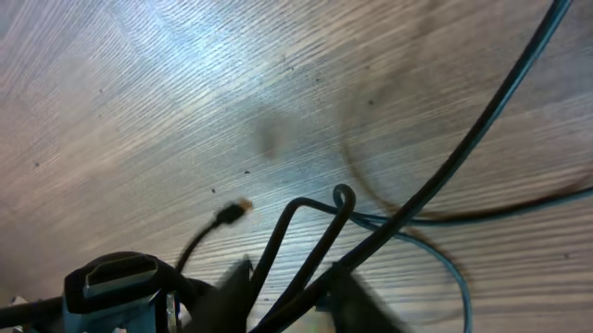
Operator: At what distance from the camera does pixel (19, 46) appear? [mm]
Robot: 260 millimetres
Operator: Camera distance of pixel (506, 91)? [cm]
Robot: 17.3 centimetres
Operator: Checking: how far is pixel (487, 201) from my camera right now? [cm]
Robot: 21.2 centimetres
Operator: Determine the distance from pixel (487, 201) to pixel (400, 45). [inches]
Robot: 5.0 inches
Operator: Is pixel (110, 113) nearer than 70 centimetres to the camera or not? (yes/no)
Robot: yes
